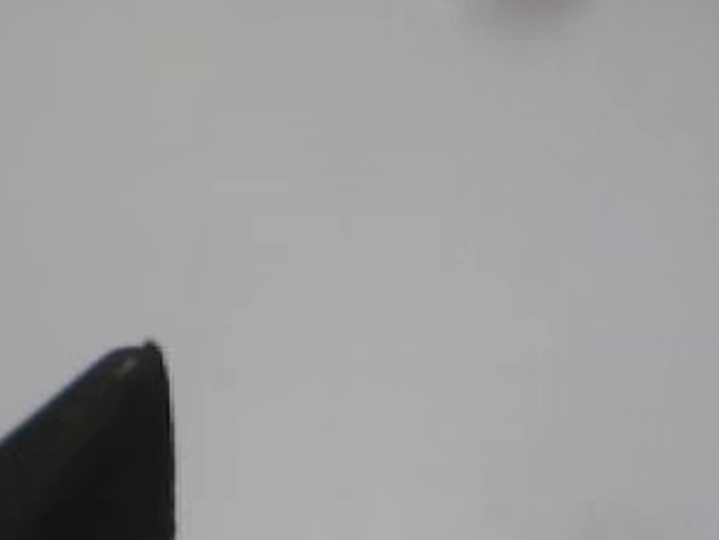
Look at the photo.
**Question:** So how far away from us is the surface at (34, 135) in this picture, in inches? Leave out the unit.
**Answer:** 18.4

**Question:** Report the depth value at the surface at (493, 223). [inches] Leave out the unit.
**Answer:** 17.0

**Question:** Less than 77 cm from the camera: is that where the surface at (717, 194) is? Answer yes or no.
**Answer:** Yes

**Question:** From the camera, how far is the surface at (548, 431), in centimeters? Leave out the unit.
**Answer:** 38.8

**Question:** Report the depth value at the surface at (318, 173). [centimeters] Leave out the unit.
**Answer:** 45.0

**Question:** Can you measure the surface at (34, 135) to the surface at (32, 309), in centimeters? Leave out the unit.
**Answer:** 8.0

